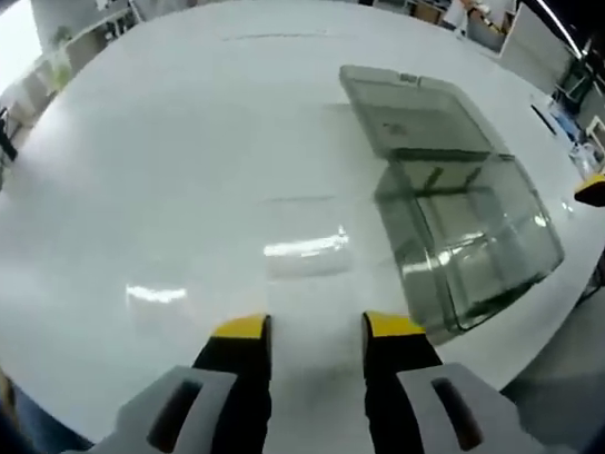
Compare the point at (497, 129) with the point at (469, 187): which one is closer to the camera?
1: the point at (497, 129)
2: the point at (469, 187)
2: the point at (469, 187)
Estimate the camera's range to the point at (444, 128).
1: 0.090 m
2: 0.183 m
2: 0.183 m
What's the range from the camera to the point at (294, 46)?
1: 1.190 m
2: 0.309 m
3: 0.607 m
2: 0.309 m
distance from the point at (444, 128) to the point at (442, 60)?
1: 0.395 m
2: 0.612 m
1: 0.395 m
how far between the point at (422, 131) and the point at (469, 187)
1: 0.017 m
2: 0.074 m
3: 0.036 m
4: 0.008 m
2: 0.074 m
More than 0.2 m between the camera and the point at (442, 60)?
1: No
2: Yes
2: Yes
the depth at the point at (422, 131)?
1: 0.107 m
2: 0.173 m
2: 0.173 m
Along the viewing direction, how far away is the point at (499, 319)?
1: 0.274 m
2: 0.134 m
3: 0.094 m
4: 0.192 m
2: 0.134 m
